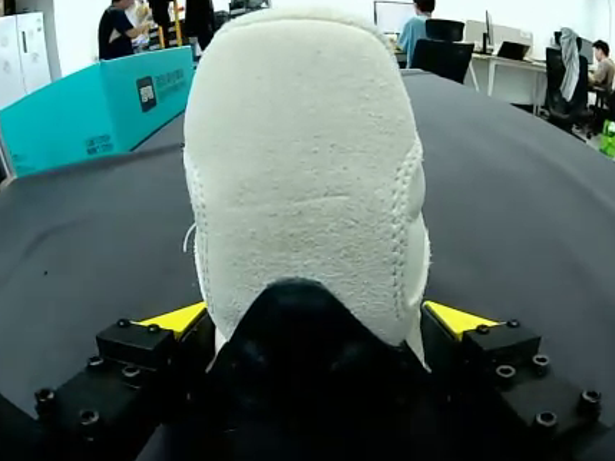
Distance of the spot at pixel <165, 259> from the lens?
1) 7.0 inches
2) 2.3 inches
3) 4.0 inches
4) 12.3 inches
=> 1
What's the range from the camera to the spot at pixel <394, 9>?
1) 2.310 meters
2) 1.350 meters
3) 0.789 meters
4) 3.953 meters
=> 1
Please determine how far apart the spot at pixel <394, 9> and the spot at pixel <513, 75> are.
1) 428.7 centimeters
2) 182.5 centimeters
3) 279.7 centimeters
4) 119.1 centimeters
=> 2
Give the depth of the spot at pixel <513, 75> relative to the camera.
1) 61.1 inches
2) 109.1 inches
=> 2
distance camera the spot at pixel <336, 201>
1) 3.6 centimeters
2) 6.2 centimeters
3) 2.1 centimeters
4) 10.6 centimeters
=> 2
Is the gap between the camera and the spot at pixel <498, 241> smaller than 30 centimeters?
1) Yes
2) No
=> 1
